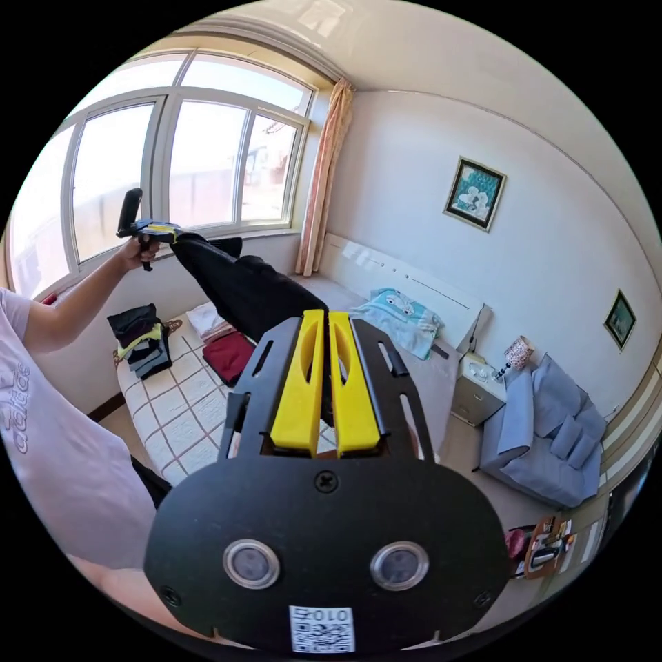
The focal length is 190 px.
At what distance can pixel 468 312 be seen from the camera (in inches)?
57.58

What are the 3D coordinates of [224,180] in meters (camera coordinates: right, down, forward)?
(-0.845, -1.243, 1.075)

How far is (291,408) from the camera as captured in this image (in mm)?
68

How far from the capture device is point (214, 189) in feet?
3.487

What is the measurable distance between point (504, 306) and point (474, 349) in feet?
1.648

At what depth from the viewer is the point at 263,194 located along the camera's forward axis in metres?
1.454

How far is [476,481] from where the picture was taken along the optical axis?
1.097 meters

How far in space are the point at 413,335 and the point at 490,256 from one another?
976 millimetres

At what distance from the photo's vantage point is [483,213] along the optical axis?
1.094 metres

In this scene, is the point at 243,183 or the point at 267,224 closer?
the point at 243,183

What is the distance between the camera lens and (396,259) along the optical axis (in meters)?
1.681

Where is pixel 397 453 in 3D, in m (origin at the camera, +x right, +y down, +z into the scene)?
(0.022, 0.038, 0.056)

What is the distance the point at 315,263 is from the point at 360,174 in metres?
1.038

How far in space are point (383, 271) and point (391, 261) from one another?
13.0cm

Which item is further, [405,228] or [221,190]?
[405,228]

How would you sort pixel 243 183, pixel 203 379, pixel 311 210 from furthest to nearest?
pixel 311 210 → pixel 243 183 → pixel 203 379

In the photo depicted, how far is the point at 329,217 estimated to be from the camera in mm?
1846

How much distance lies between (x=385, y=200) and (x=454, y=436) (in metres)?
2.254

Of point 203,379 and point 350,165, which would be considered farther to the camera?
point 350,165

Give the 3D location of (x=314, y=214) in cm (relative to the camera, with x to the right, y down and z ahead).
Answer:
(-15.9, -116.1, 160.6)

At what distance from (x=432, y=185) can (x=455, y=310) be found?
1121 mm

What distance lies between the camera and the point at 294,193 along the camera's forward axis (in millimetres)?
1636

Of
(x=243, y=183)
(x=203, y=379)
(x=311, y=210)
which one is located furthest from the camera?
(x=311, y=210)
